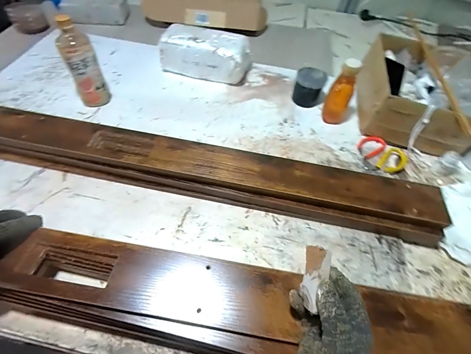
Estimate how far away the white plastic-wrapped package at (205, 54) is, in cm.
77.1
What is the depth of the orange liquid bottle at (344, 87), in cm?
65.4
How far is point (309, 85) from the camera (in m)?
0.69
